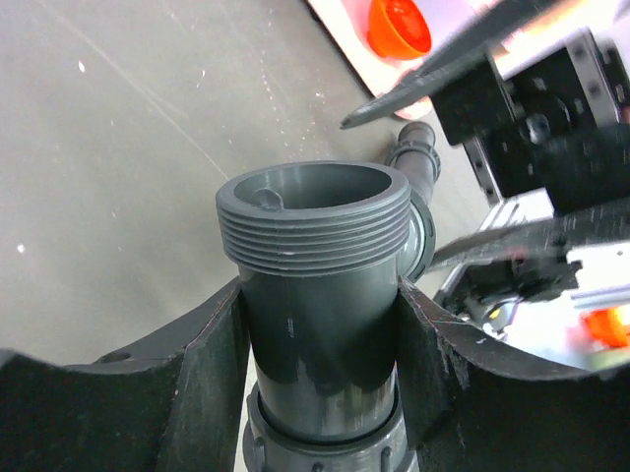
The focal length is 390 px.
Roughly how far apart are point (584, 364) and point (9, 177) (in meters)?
0.99

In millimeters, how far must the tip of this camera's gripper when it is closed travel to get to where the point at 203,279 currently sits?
204

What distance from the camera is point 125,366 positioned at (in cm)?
6.6

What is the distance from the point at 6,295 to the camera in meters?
0.24

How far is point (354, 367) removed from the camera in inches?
4.46

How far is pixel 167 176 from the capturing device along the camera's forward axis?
33.4 centimetres

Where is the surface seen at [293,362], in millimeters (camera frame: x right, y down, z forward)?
(-8, 37, 112)

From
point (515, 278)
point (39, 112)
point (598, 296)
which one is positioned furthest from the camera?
point (598, 296)

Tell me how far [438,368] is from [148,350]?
6.2 centimetres

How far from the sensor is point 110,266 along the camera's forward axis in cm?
28.3

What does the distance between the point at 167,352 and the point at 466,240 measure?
204mm

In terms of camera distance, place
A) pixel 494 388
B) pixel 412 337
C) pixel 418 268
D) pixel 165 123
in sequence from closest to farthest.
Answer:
pixel 494 388
pixel 412 337
pixel 418 268
pixel 165 123

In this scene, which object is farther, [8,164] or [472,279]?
[472,279]

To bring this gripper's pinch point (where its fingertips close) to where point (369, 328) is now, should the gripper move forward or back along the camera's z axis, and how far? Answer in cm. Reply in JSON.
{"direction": "back", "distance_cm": 3.9}

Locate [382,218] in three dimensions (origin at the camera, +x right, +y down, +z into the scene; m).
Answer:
(0.016, -0.005, 0.097)

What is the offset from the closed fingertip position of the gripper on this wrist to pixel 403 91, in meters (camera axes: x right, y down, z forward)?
(0.045, -0.099, 0.062)

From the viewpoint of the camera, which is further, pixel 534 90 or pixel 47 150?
pixel 47 150

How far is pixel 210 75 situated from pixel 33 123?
6.85 inches

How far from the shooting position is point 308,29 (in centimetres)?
53.1

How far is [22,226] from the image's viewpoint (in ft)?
0.84

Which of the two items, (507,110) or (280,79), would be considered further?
(280,79)

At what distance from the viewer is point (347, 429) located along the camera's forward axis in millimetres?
121

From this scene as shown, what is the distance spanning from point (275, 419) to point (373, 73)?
530mm

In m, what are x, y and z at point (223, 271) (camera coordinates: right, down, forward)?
(-0.085, 0.031, 0.341)

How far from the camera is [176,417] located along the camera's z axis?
0.235 ft

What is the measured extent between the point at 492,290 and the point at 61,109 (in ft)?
1.78

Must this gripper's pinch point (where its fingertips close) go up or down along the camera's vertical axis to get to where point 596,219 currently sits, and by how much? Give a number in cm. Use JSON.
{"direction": "up", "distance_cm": 2.8}
